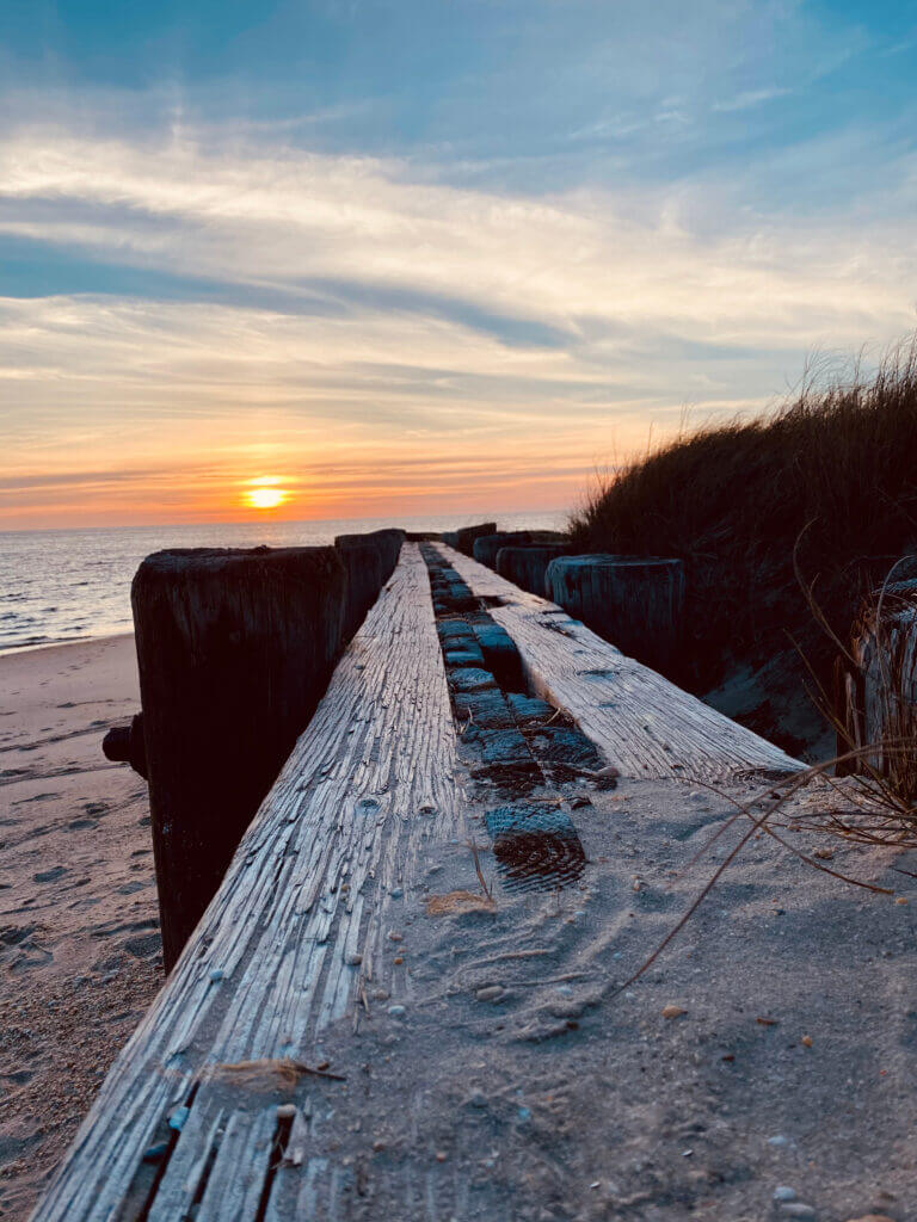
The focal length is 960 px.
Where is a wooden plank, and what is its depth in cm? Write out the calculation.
Position in the image: (620, 695)
Opposite edges: (441, 551), (793, 771)
Size in the image = √((793 - 441)² + (771 - 551)²) = 415 px
True size ≈ 80.0 cm
Distance = focal length × true size / size in the image = 960 × 80.0 / 415 = 185.1 cm
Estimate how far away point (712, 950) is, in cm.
107.0
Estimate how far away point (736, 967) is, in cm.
104.5
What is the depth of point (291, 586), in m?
1.887
